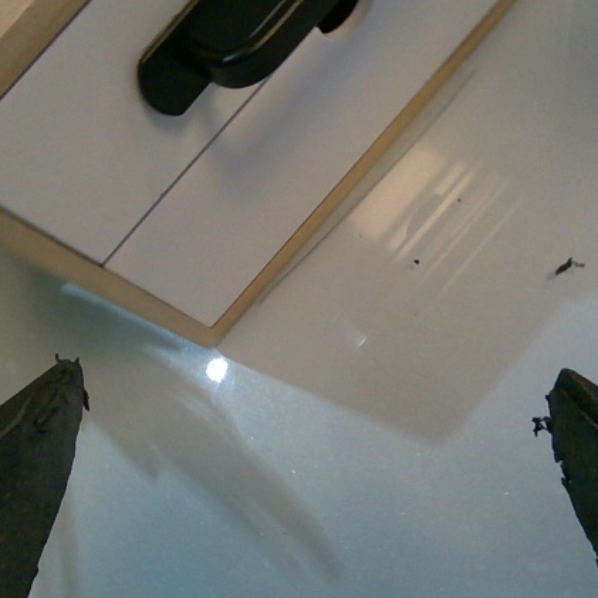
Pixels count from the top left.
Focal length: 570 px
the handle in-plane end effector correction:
8 millimetres left, 50 millimetres up
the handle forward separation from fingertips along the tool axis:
139 millimetres
